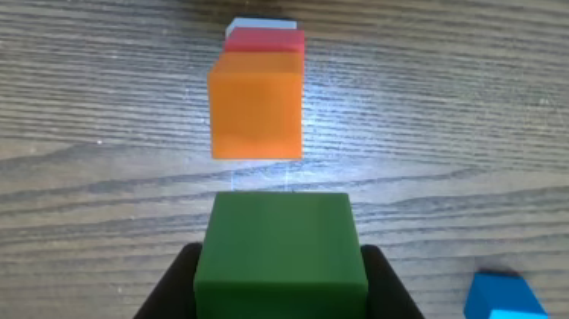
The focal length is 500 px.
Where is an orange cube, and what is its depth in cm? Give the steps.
Location: (257, 113)
Edge pixels: (256, 52), (256, 158)
Apparent size = 158 − 52 = 106 px
True size ≈ 3.2 cm
Distance = focal length × true size / apparent size = 500 × 3.2 / 106 = 15.1 cm
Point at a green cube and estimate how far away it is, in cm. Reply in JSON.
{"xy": [280, 240], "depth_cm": 8.5}
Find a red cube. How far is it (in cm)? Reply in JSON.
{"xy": [268, 41], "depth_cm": 16.5}
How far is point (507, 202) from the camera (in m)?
0.23
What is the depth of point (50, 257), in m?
0.25
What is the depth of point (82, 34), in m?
0.21
